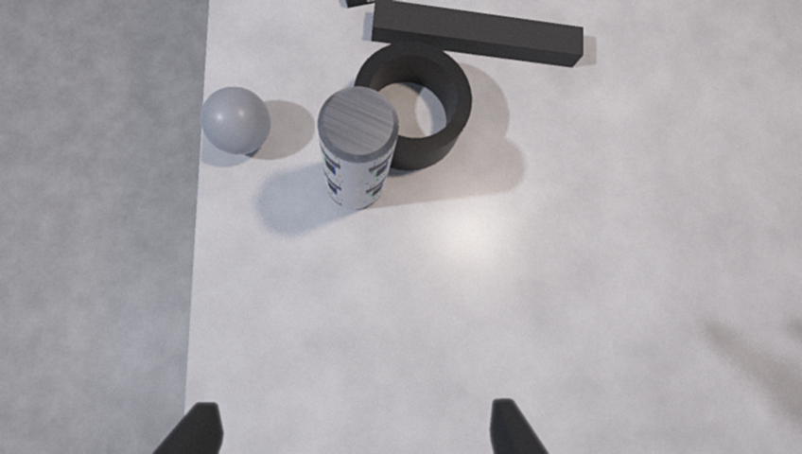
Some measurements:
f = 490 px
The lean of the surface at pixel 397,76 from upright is 0°.
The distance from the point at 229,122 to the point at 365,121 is 5.3 in.
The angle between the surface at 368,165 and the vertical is 1°.
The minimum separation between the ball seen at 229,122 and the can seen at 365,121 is 2.2 in.
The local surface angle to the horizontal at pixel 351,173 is 90°.
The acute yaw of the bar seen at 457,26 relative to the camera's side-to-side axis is 4°.
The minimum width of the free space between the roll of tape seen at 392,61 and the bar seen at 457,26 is 1.0 in.
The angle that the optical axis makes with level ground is 77°.
